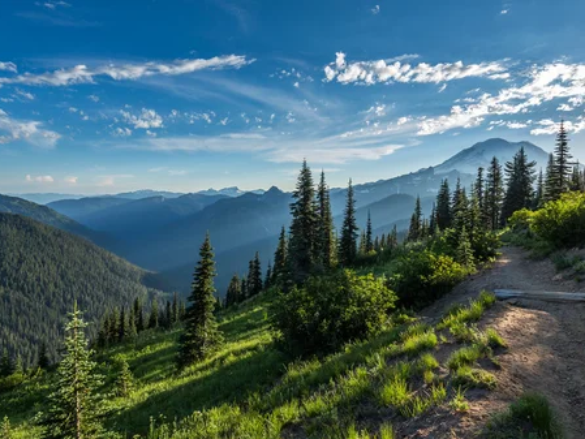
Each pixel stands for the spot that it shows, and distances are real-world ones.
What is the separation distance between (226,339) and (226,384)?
15760mm

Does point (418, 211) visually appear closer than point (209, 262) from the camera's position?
No

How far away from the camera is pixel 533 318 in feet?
30.8

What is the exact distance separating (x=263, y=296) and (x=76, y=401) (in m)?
42.5

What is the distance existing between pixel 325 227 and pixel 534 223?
31.0 meters

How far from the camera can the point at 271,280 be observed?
71.6 m

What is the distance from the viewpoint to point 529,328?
862 cm

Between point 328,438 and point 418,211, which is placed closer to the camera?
point 328,438

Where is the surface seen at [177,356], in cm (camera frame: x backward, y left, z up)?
(-2196, 784, -936)

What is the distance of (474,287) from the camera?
1407 centimetres

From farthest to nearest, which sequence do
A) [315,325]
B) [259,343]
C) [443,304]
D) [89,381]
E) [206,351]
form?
[206,351] > [259,343] > [443,304] > [315,325] > [89,381]

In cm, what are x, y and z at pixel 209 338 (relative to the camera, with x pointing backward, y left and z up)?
(-2259, 585, -831)

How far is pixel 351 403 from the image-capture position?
632cm

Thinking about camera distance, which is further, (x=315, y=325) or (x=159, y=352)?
(x=159, y=352)

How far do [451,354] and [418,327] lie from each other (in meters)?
2.16

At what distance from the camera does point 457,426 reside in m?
4.94

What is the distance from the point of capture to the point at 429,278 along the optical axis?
1390cm

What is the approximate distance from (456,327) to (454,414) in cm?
355

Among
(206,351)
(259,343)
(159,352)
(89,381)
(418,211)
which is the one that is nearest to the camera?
(89,381)

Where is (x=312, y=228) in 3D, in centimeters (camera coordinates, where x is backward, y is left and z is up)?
(-4288, -246, -126)

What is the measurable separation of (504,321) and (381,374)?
4174 millimetres

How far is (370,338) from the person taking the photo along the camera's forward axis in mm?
10205

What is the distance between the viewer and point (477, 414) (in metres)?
5.17
